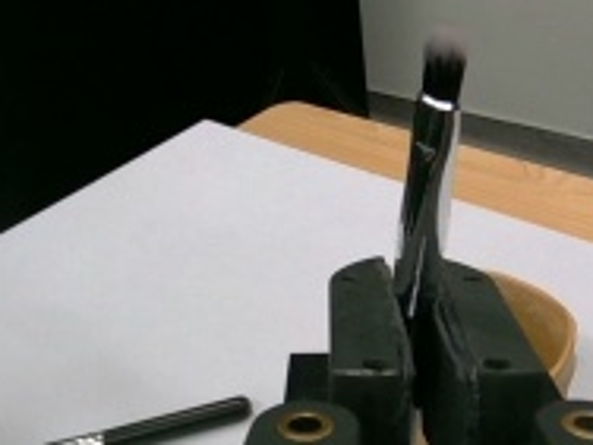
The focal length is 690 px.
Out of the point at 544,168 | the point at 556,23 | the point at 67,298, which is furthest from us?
the point at 556,23

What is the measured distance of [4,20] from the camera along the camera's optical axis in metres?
1.135

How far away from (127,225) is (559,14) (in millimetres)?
1185

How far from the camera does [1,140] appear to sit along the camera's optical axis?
1183mm

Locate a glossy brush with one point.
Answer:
(427, 194)

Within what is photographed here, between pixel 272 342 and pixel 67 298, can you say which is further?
pixel 67 298

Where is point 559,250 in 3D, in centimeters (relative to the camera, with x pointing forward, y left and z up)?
(40.2, -15.9, -1.7)

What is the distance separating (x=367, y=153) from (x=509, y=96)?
1.104 meters

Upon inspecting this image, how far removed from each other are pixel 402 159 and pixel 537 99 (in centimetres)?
109.5

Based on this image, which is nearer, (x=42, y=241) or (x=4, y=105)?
(x=42, y=241)

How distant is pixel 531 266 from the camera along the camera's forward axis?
0.397 metres

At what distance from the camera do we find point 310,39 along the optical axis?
159.9cm

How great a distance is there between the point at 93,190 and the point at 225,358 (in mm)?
252

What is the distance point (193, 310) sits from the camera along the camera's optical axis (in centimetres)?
42.2

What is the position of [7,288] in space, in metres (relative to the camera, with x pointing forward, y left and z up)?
(0.479, 0.195, -0.046)

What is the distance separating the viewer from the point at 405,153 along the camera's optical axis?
1.877 ft

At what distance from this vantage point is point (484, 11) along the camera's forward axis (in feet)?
4.942

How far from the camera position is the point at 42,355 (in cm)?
41.5
